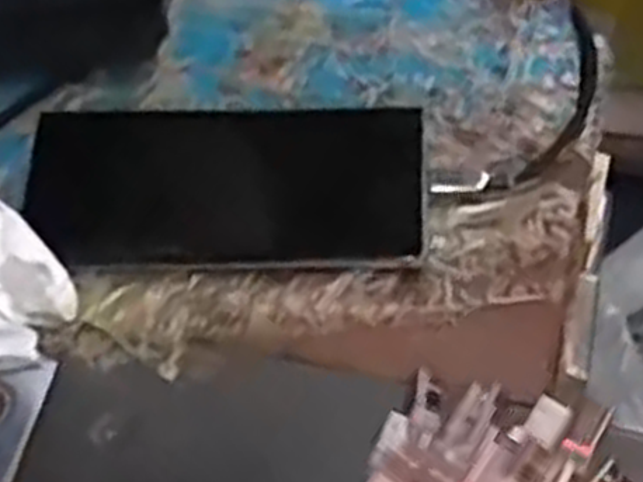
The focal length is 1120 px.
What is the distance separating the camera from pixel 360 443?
0.42m

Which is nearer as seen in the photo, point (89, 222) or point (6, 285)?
point (6, 285)

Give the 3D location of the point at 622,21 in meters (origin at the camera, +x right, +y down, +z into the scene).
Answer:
(0.326, -0.238, 1.192)

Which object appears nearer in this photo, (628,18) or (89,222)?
(89,222)

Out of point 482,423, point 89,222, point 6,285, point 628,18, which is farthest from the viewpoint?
point 628,18

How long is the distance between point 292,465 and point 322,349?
45 mm

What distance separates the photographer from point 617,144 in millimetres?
1304

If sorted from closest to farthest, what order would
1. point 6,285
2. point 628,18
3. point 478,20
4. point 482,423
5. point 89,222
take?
1. point 482,423
2. point 6,285
3. point 478,20
4. point 89,222
5. point 628,18

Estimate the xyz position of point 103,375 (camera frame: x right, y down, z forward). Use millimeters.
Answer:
(-83, 52, 434)

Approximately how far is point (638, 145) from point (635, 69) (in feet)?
0.31

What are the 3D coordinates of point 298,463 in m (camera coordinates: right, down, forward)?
(-0.009, 0.083, 0.419)

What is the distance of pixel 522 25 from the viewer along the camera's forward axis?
1.599 feet

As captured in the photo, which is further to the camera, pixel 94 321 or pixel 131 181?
pixel 131 181

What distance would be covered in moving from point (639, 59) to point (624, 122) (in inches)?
3.18

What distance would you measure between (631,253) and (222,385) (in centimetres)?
52.5

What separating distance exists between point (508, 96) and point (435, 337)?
0.12 metres

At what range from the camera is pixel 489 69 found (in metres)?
0.48

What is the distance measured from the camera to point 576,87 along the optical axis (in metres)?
0.47

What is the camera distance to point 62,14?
1.652 ft

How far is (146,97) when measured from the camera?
489 mm

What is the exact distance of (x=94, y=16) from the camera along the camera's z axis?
0.50 meters

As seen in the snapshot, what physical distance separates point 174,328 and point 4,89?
0.14 m

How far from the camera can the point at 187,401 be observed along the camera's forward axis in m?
0.43
